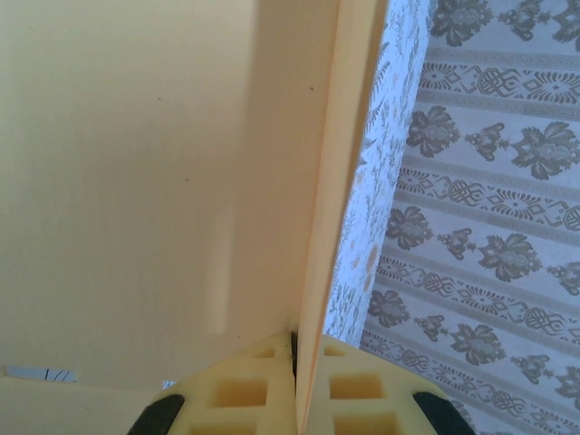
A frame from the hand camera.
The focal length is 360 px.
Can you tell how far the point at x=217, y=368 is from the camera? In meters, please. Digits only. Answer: 0.072
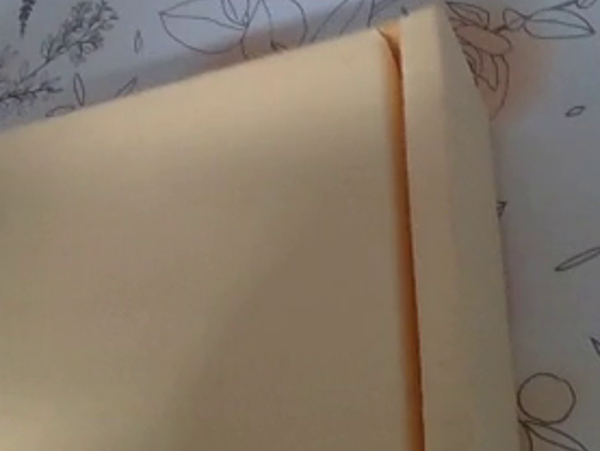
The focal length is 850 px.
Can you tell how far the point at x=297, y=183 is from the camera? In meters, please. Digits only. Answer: 0.121
